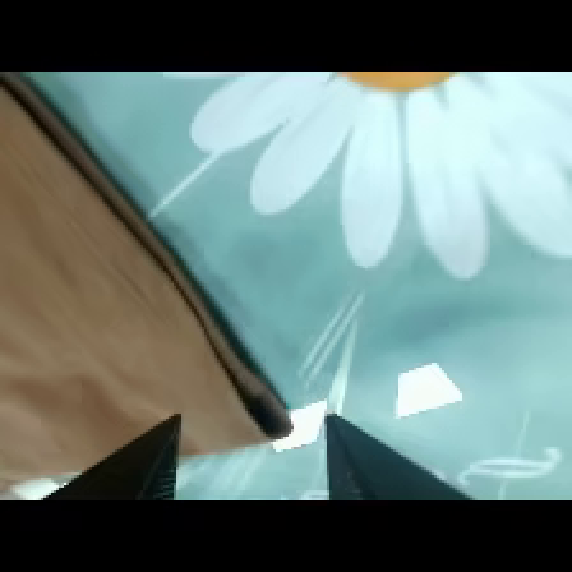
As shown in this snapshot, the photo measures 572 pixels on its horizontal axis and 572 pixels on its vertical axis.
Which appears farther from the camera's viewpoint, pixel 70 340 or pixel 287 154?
pixel 70 340

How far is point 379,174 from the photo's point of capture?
142 mm

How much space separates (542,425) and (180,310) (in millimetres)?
118

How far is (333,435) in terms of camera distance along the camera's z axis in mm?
181

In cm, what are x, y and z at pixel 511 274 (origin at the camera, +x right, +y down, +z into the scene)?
(6.4, -1.1, 14.2)

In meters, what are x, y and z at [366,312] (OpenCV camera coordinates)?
(0.034, -0.001, 0.171)

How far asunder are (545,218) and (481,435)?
0.08m

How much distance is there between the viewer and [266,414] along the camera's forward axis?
0.22 meters

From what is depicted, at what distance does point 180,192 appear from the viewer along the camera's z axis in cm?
17.4

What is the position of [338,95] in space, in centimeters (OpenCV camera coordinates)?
(2.1, -5.1, 13.5)

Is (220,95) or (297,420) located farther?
(297,420)

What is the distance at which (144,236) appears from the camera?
0.19m

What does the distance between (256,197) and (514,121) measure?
2.66 inches

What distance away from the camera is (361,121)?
0.447 feet

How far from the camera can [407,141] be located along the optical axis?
13.4 cm

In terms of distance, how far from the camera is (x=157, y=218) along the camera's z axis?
0.606 ft

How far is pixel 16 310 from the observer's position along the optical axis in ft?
0.79

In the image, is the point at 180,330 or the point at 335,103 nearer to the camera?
the point at 335,103

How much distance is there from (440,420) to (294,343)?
2.03 inches

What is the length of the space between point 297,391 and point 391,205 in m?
0.08
